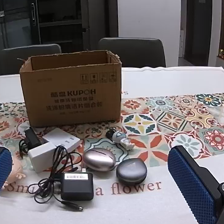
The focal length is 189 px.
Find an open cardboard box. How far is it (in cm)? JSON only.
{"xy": [71, 91], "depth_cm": 42.2}
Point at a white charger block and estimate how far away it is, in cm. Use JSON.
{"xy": [42, 156], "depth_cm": 32.2}
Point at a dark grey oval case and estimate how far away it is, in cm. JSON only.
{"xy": [131, 171], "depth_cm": 29.3}
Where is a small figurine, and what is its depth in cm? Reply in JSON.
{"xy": [121, 138], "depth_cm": 38.2}
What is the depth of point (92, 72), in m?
0.408
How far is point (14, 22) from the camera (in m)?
1.641
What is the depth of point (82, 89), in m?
0.423
